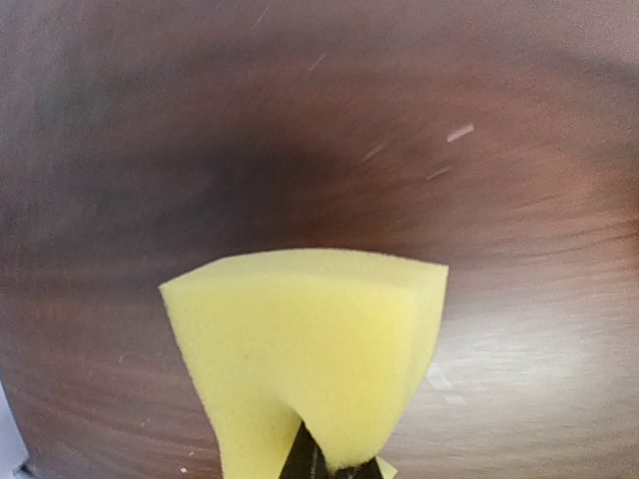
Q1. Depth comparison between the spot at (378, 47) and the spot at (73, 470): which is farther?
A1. The spot at (73, 470).

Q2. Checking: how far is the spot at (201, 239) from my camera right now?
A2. 15.8 cm.

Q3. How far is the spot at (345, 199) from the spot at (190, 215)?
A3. 7.4 cm.

